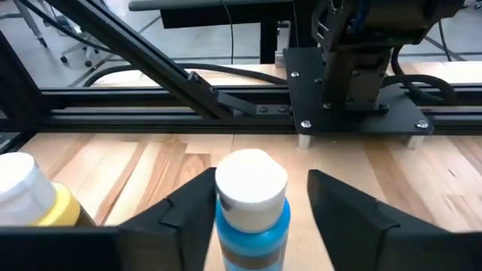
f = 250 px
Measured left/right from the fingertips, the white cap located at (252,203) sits 7 mm left.
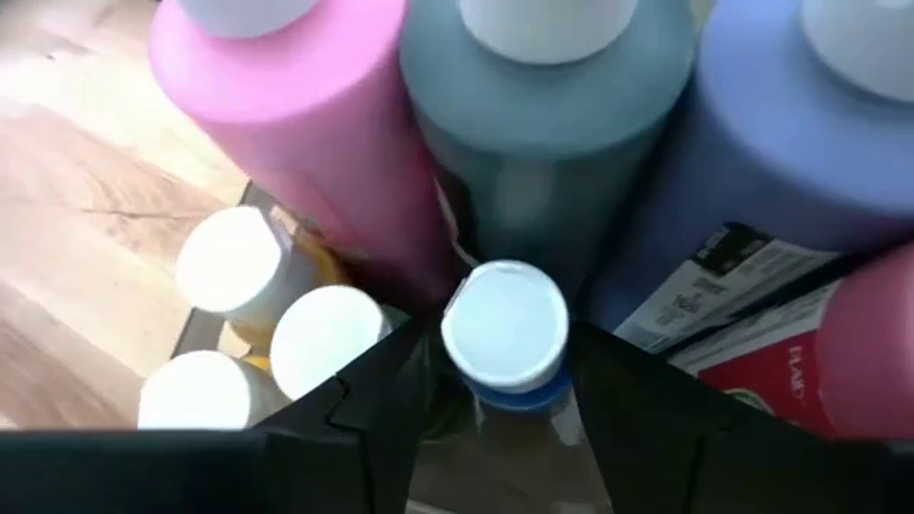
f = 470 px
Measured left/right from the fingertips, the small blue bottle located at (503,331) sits 2 mm left.
